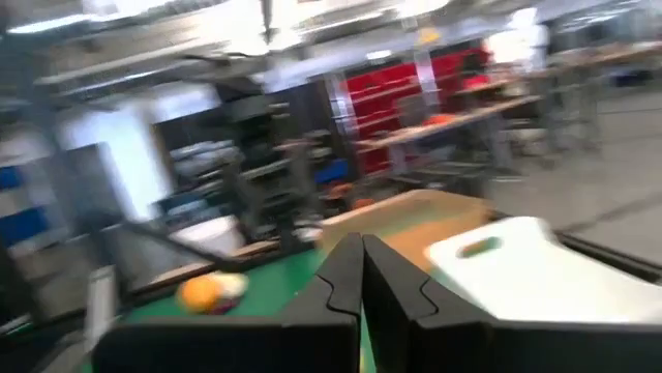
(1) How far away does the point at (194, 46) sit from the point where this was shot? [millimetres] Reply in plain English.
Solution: The point at (194, 46) sits 3852 mm from the camera.
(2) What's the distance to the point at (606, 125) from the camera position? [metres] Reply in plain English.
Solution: The distance between the lens and the point at (606, 125) is 4.104 m.
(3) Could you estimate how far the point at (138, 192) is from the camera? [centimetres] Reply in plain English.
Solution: The distance from the camera to the point at (138, 192) is 397.0 cm.
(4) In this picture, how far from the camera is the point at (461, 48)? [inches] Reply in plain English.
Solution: Measured from the camera, the point at (461, 48) is 160.2 in away.
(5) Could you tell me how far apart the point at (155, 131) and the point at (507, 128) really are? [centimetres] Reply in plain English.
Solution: distance from the point at (155, 131) to the point at (507, 128) is roughly 408.8 cm
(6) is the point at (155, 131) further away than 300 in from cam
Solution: no
